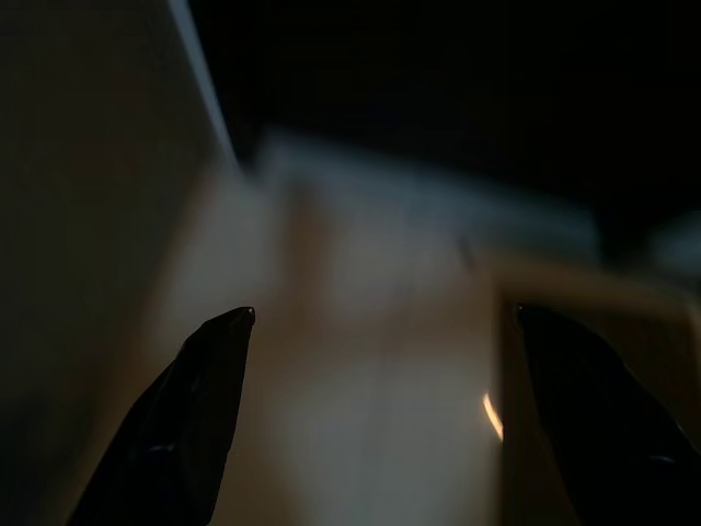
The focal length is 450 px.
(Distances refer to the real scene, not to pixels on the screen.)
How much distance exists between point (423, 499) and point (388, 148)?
0.601m

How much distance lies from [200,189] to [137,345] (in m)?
0.300

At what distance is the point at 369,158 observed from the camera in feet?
2.729

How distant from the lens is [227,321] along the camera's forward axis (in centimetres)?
10.1

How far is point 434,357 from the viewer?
2.574 ft

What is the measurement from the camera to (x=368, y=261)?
0.833 metres

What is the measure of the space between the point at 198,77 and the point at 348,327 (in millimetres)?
482

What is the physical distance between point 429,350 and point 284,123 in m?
0.476

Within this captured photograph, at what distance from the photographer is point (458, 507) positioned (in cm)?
72.7

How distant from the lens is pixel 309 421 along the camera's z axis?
0.735 meters

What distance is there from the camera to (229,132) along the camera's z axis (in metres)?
0.762

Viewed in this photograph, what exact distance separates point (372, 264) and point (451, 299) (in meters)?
0.160

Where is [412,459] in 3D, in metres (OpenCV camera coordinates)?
(0.100, 0.345, 0.739)

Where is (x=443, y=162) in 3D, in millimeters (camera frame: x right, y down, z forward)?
(168, -171, 825)

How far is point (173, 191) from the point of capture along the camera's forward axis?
757mm

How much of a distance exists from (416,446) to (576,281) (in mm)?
448

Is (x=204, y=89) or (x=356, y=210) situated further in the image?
(x=356, y=210)

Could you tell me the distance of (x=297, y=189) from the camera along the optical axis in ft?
2.904

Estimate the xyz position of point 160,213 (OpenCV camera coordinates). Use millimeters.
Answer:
(-323, -69, 739)
